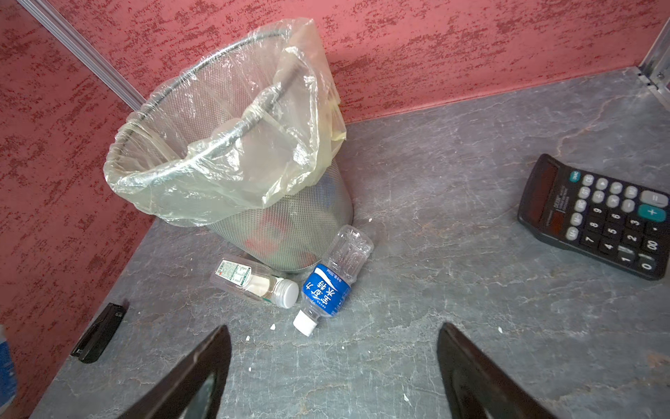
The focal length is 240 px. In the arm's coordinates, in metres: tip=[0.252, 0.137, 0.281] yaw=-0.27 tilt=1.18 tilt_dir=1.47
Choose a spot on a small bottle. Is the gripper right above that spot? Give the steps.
Small bottle: at (326, 287)
Going straight down, the gripper lands at: (411, 383)
Error right in the picture ≈ -0.087 m
Error up in the picture ≈ 0.104 m
Picture right, in the arm's axes = (cos(yaw), sin(yaw)) = (cos(-0.27), sin(-0.27)) = (0.964, -0.267)
Picture up, in the arm's axes = (-sin(yaw), cos(yaw)) = (0.267, 0.964)
Move = error right · picture right + error up · picture up = -0.087 · (0.964, -0.267) + 0.104 · (0.267, 0.964) = (-0.056, 0.123) m
New position = tip + move = (0.252, 0.137) + (-0.056, 0.123) = (0.196, 0.260) m
Length of the move = √((-0.056)² + 0.123²) = 0.135 m
Lined up (within 0.02 m)? 0.135 ≥ 0.02, so no
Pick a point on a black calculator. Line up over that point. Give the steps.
Black calculator: at (598, 215)
Going straight down, the gripper lands at: (411, 383)
Error right in the picture ≈ 0.267 m
Error up in the picture ≈ 0.153 m
Picture right, in the arm's axes = (cos(yaw), sin(yaw)) = (cos(-0.27), sin(-0.27)) = (0.964, -0.267)
Picture up, in the arm's axes = (-sin(yaw), cos(yaw)) = (0.267, 0.964)
Move = error right · picture right + error up · picture up = 0.267 · (0.964, -0.267) + 0.153 · (0.267, 0.964) = (0.298, 0.076) m
New position = tip + move = (0.252, 0.137) + (0.298, 0.076) = (0.550, 0.213) m
Length of the move = √(0.298² + 0.076²) = 0.308 m
Lined up to begin with (within 0.02 m)? 0.308 ≥ 0.02, so no
